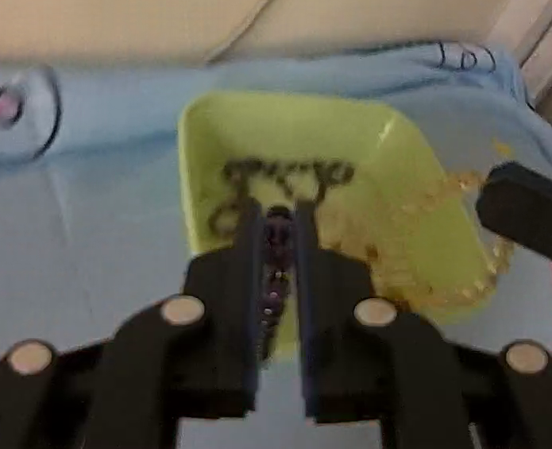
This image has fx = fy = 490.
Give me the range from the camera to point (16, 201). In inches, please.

The distance from the camera to point (16, 201) is 10.5 in.

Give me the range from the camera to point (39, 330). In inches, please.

The distance from the camera to point (39, 330) is 9.3 in.

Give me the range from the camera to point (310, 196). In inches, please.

The distance from the camera to point (310, 196) is 13.5 in.

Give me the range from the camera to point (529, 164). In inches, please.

The distance from the camera to point (529, 164) is 17.6 in.

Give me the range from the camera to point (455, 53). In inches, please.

The distance from the camera to point (455, 53) is 17.9 in.

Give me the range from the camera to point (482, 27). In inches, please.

The distance from the camera to point (482, 27) is 20.4 in.

